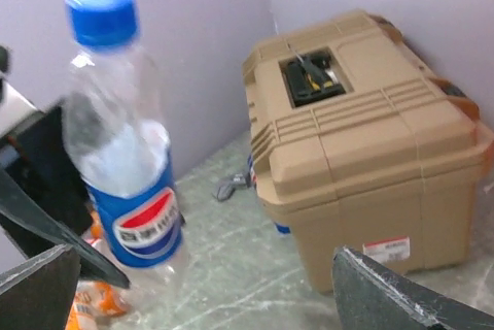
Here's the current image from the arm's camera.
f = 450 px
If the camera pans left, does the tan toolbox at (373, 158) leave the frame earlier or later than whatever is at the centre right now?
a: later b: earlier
b
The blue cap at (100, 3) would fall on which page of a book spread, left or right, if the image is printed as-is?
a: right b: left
b
